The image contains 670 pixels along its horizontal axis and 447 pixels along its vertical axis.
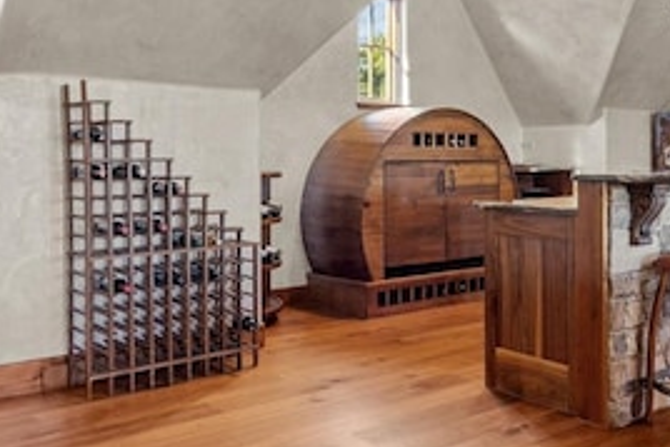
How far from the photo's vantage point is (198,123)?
4.66 m

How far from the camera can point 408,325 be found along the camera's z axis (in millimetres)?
5318

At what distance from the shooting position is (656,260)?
132 inches

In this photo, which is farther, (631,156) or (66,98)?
(631,156)

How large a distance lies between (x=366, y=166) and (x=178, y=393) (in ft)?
7.26

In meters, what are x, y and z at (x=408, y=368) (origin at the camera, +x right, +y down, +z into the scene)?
(0.40, 0.77, 4.25)

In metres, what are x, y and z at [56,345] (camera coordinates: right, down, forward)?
(-1.40, 0.61, 4.14)

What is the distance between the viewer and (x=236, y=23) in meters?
4.37

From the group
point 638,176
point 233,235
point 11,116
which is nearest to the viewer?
point 638,176

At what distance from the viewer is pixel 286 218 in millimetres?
6062

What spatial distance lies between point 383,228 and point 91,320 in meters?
2.28

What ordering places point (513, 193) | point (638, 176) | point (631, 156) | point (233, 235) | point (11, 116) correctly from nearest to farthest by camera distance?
point (638, 176) < point (11, 116) < point (233, 235) < point (513, 193) < point (631, 156)

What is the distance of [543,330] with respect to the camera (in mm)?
3543

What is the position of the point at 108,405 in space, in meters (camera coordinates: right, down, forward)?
(-1.04, 0.84, 3.79)

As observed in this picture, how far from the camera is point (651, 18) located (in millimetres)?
6488

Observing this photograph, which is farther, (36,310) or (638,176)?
(36,310)

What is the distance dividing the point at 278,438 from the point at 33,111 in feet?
6.81

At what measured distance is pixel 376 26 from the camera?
666cm

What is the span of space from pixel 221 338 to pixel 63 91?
153 cm

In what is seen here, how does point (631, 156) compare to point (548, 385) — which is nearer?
point (548, 385)

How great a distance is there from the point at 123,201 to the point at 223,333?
88 cm

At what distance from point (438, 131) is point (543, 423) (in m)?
2.97

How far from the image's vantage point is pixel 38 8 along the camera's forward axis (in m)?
3.73
